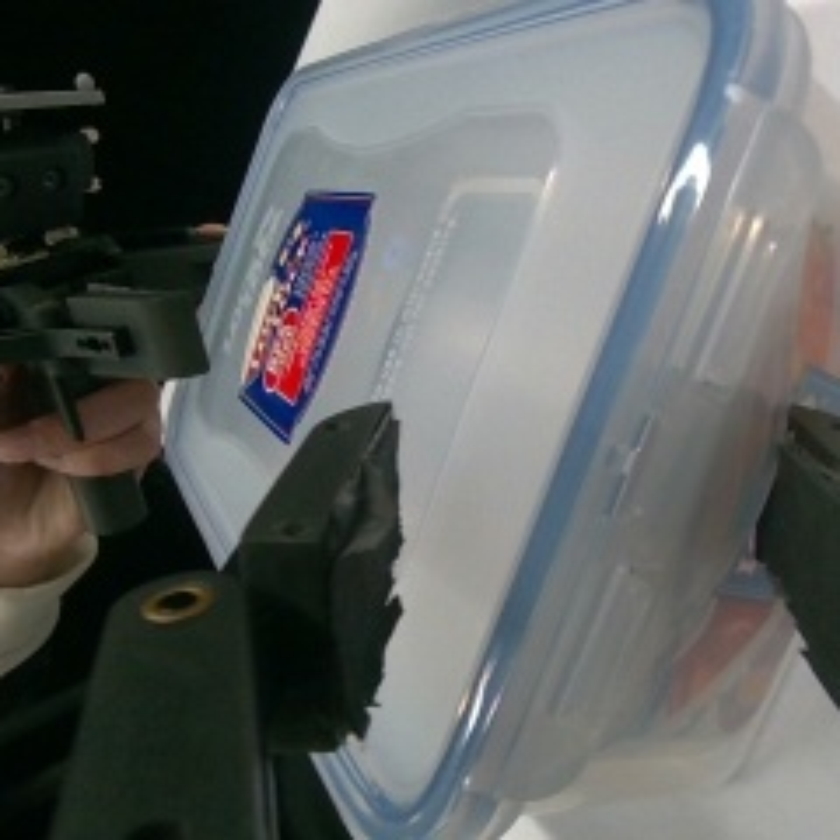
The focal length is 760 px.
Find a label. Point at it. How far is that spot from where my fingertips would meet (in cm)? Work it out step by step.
Where the fingertips would meet: pixel (577, 463), depth ≈ 11.2 cm
Label: pixel (302, 316), depth ≈ 16.0 cm
Forward = object depth − fingertip depth = 16.0 − 11.2 = 4.8 cm
Right of the fingertips ≈ -5.4 cm
Down from the fingertips ≈ -2.8 cm
Straight-line distance = √(forward² + right² + down²) = √(4.8² + (-5.4)² + (-2.8)²) = 7.7 cm
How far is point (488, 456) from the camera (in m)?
0.099
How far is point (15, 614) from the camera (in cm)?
31.4
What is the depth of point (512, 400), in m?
0.098
